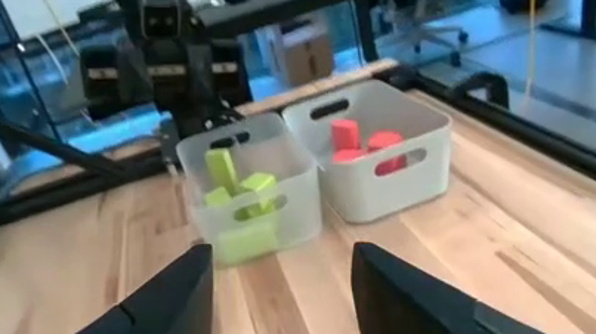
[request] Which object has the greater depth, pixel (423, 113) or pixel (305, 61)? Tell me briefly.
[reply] Looks like pixel (305, 61).
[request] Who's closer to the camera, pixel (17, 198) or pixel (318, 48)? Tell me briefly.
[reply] Pixel (17, 198) is closer to the camera.
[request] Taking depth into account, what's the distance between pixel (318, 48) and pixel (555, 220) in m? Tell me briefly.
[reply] Approximately 3.235 metres.
